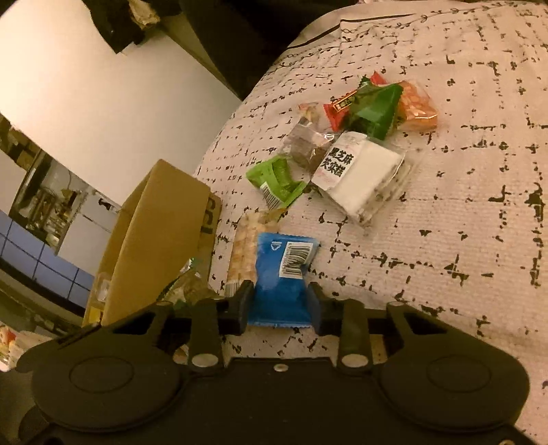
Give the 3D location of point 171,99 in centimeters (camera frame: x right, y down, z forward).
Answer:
(-61.0, -70.2, 120.1)

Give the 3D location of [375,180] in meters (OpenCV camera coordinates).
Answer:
(0.058, -0.028, 0.149)

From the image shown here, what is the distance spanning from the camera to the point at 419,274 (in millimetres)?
113

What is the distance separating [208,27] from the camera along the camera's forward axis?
1.284 ft

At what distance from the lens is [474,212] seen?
0.341 ft

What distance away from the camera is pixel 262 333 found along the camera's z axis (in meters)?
0.172

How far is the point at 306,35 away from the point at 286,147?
0.992ft

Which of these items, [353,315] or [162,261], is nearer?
[353,315]

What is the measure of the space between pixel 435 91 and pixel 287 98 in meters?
0.212

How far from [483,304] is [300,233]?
0.472 ft

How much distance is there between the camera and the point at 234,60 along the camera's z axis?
1.509 ft

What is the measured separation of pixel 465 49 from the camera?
0.144 meters

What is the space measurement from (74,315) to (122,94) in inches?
104.09

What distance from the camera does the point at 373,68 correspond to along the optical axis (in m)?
0.230

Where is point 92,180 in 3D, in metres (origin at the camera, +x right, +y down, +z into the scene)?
(-0.948, -0.230, 1.019)

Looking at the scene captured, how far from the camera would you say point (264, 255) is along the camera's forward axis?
151mm

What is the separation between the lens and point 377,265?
0.137m

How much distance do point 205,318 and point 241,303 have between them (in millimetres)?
27

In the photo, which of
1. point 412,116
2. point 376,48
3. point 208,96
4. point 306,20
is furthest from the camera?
point 208,96

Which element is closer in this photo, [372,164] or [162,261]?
[372,164]

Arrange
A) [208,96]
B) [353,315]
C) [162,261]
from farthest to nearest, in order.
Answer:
[208,96] > [162,261] > [353,315]

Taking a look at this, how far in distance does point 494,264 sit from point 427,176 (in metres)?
0.073

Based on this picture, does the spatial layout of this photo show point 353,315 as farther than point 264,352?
No
